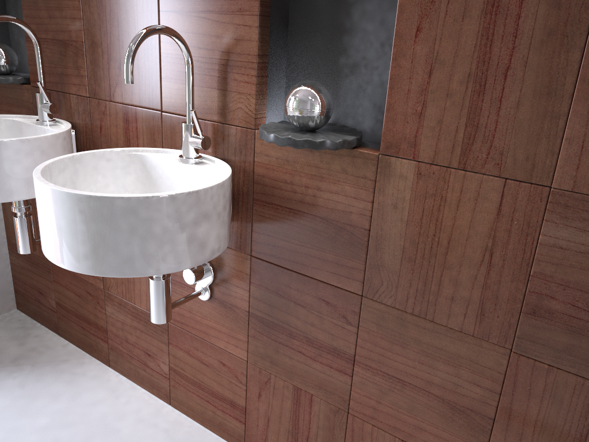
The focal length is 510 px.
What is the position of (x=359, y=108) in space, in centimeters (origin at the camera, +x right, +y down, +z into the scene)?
(14, -25, 114)

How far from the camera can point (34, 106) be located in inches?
66.5

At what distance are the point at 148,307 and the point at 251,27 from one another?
36.3 inches

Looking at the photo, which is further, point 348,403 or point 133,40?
point 348,403

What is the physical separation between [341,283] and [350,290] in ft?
0.08

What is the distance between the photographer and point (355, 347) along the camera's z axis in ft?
3.83

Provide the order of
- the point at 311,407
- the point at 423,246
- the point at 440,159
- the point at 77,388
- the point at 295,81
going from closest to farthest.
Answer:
the point at 440,159
the point at 423,246
the point at 295,81
the point at 311,407
the point at 77,388

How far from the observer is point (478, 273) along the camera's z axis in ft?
3.13

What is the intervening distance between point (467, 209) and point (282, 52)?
1.88 feet

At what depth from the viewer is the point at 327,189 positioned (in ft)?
3.61

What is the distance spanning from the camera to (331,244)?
3.72ft

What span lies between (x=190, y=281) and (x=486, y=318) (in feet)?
2.46

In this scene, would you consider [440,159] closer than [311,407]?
Yes

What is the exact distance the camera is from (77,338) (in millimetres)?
1920

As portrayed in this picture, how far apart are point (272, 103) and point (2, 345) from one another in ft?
4.83

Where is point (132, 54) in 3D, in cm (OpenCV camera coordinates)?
(-33, -34, 104)

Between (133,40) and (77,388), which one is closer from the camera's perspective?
(133,40)

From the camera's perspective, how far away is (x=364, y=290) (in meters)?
1.11

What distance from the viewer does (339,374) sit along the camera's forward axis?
121cm

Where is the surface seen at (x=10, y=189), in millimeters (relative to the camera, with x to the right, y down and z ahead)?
(-751, -84, 1347)

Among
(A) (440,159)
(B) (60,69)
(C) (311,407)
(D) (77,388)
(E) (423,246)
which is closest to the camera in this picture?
(A) (440,159)

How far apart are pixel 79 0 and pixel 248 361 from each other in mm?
1102

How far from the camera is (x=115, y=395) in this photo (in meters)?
1.70
